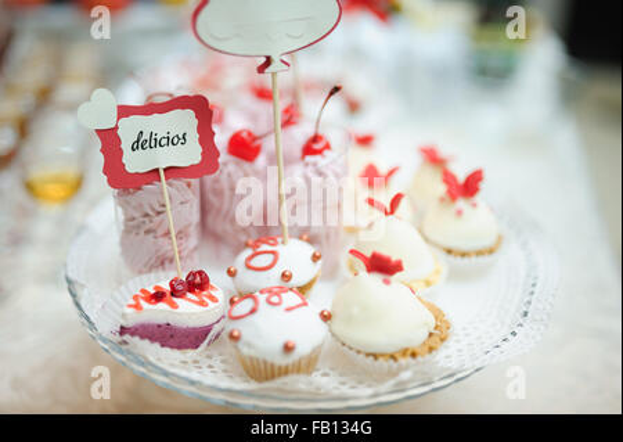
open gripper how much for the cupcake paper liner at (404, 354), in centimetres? 5.7 centimeters, roughly.
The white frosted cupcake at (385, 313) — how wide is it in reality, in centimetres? I'd estimate 6.7 centimeters.
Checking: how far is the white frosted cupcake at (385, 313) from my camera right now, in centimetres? The camera is 51.1 centimeters from the white frosted cupcake at (385, 313).
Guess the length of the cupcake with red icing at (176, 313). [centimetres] It's about 6.2 centimeters long.
